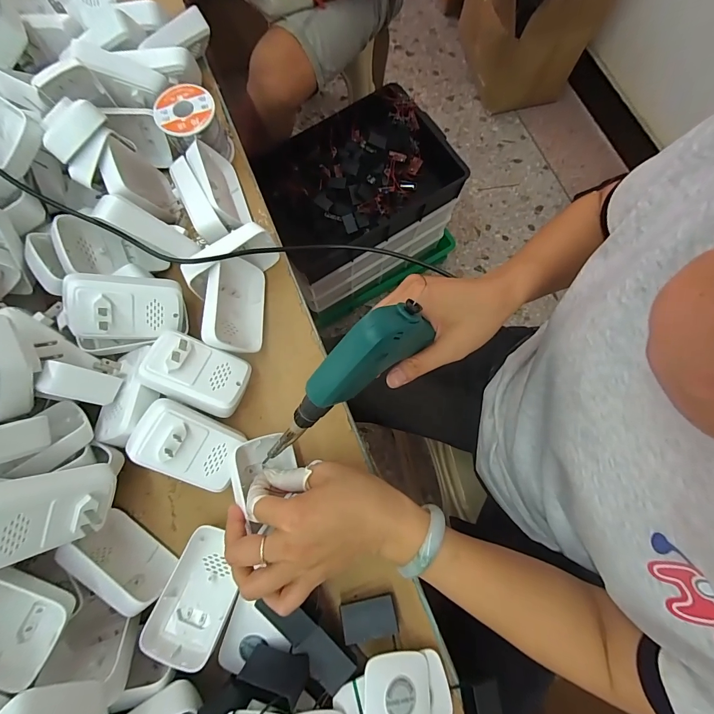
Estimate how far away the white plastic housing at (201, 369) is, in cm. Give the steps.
Opposite edges: (146, 353), (243, 394)
Real size ≈ 10.0 cm
Apparent size = √((243 − 146)² + (394 − 353)²) = 105 px
Focal length ≈ 360 px
Depth = focal length × real size / apparent size = 360 × 10.0 / 105 = 34.3 cm
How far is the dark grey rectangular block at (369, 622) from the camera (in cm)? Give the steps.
Opposite edges: (342, 627), (397, 614)
Real size ≈ 4.9 cm
Apparent size = √((397 − 342)² + (627 − 614)²) = 57 px
Depth = focal length × real size / apparent size = 360 × 4.9 / 57 = 30.9 cm
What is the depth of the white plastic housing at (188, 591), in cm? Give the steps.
Opposite edges: (222, 529), (157, 661)
Real size ≈ 12.9 cm
Apparent size = √((222 − 157)² + (661 − 529)²) = 147 px
Depth = focal length × real size / apparent size = 360 × 12.9 / 147 = 31.6 cm
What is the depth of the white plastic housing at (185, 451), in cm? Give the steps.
Opposite edges: (129, 436), (230, 475)
Real size ≈ 9.6 cm
Apparent size = √((230 − 129)² + (475 − 436)²) = 108 px
Depth = focal length × real size / apparent size = 360 × 9.6 / 108 = 32.0 cm
